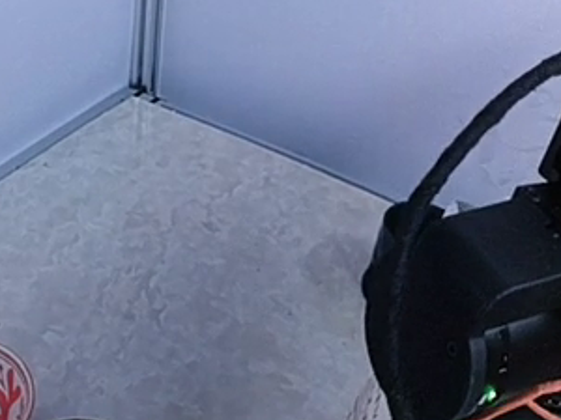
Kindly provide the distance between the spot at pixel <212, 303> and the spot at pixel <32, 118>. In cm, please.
about 35.4 cm
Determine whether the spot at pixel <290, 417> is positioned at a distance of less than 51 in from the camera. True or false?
true
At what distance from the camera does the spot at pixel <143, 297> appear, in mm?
about 601 mm
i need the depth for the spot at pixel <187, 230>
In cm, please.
about 68.9 cm
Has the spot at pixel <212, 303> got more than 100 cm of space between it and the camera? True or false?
false
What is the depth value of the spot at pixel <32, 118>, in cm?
about 77.3 cm
